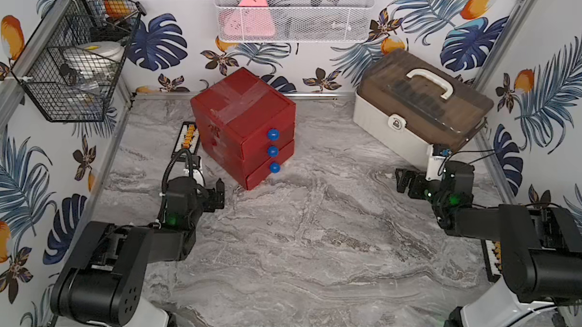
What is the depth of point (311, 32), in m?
0.92
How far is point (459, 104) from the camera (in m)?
0.96
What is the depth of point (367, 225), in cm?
95.0
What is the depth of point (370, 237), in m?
0.93
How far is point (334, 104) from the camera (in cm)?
122.3
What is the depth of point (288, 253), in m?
0.90
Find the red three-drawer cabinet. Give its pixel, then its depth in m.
(247, 127), 0.870 m
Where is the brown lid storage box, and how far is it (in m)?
(400, 97), 0.952 m
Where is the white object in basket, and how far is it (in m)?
(99, 59), 0.815 m
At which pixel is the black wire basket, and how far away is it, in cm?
(71, 67), 83.5 cm
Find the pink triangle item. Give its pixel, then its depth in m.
(248, 20), 0.895 m
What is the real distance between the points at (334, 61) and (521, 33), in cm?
53.5
